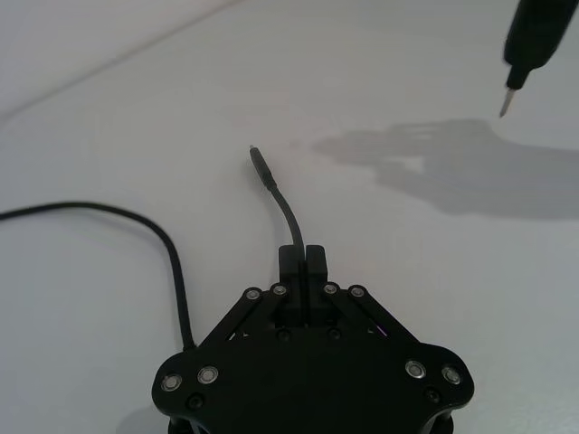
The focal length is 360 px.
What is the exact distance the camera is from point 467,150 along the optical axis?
254mm

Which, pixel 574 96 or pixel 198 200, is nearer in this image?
pixel 198 200

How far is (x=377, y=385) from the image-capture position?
3.74 inches

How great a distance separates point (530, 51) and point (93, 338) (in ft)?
0.88

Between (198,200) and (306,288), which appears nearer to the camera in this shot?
(306,288)

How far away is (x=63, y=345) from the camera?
0.18 m

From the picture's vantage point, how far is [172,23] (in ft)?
1.53

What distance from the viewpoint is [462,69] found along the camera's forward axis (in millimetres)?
341

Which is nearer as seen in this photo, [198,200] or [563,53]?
[198,200]

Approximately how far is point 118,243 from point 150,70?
0.25 m

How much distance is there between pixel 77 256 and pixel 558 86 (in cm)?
39.8

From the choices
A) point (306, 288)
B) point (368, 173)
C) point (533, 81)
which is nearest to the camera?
point (306, 288)

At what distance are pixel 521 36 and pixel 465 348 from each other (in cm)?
15.9

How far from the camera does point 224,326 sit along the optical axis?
13.2 cm

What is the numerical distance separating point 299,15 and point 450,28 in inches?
7.66

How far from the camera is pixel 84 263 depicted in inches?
8.26

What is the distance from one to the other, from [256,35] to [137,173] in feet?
0.88

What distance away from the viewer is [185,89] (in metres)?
0.35

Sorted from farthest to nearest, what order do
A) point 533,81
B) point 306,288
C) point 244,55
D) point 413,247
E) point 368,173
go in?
point 244,55
point 533,81
point 368,173
point 413,247
point 306,288

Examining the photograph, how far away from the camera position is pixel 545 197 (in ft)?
0.71

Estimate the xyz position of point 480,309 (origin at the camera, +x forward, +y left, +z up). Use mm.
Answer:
(170, -93, -44)

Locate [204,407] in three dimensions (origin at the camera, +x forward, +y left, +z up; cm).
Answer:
(9.1, 2.2, -4.8)

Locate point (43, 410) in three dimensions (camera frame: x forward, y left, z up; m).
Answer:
(0.155, 0.108, -0.085)
